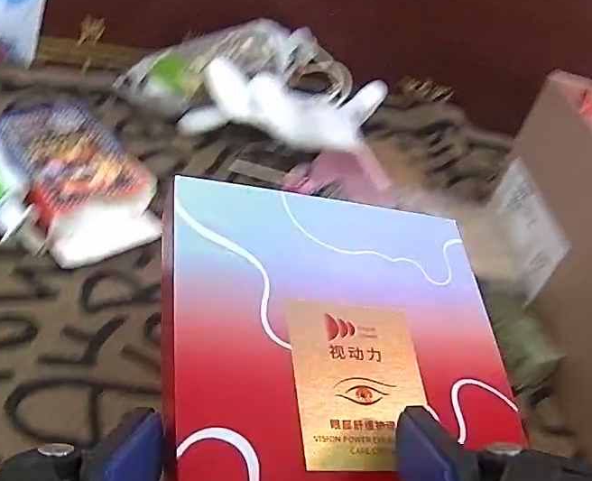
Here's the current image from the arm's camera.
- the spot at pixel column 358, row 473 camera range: 5.7 inches
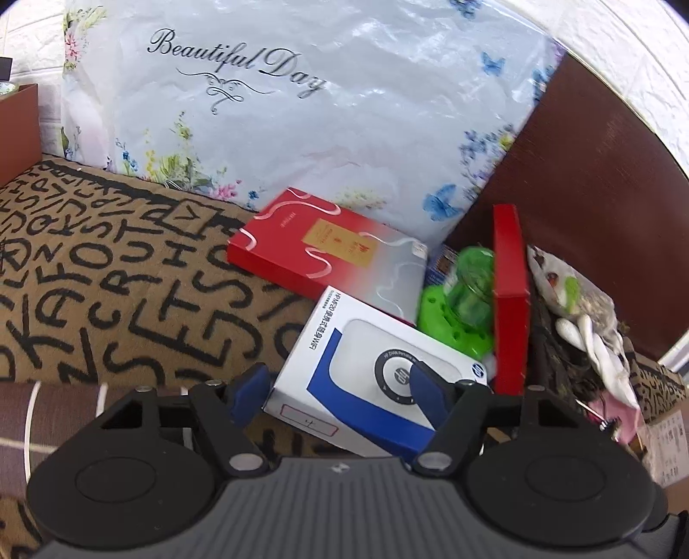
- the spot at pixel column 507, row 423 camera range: 3.2 inches
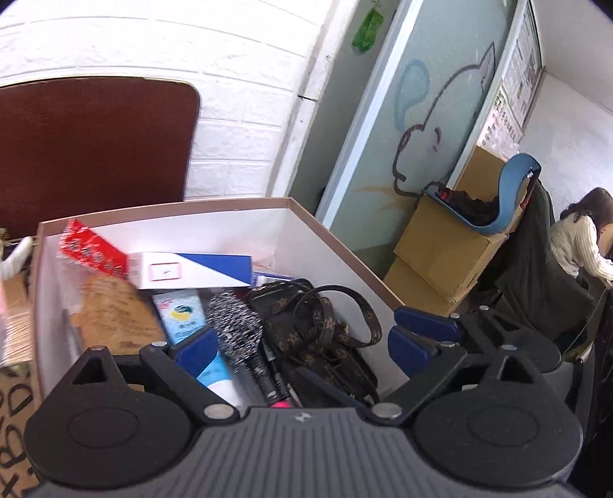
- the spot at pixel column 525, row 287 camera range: 42.5 inches
